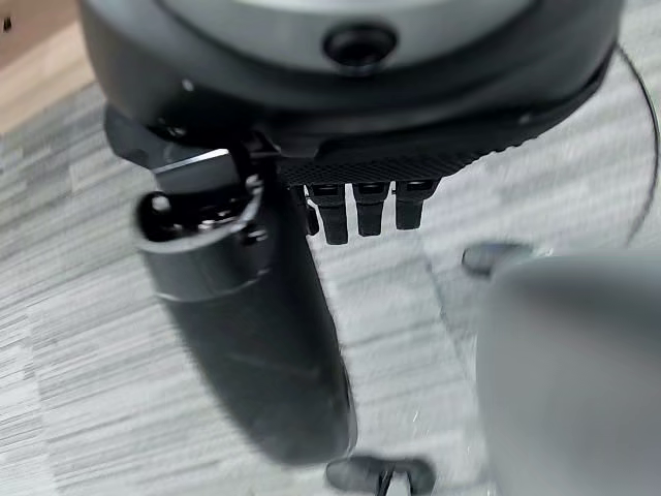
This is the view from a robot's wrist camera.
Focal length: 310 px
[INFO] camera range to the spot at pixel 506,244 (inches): 22.3
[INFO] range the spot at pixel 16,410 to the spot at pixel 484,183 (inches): 47.5
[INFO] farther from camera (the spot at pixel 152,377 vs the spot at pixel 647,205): spot at pixel 152,377
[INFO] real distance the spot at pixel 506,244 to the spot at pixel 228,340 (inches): 23.9
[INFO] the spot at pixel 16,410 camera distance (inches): 30.0
